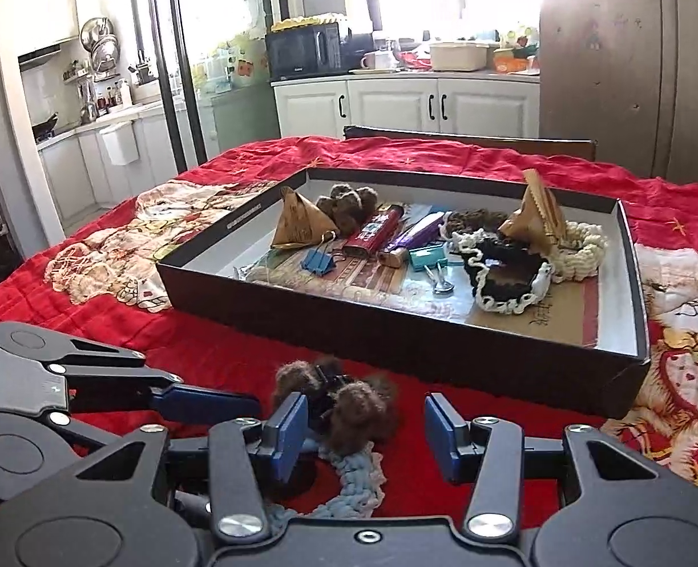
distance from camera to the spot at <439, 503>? 15.9 centimetres.
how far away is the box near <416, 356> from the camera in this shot 21.8 centimetres.
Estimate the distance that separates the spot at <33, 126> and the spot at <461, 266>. 415.5 centimetres.
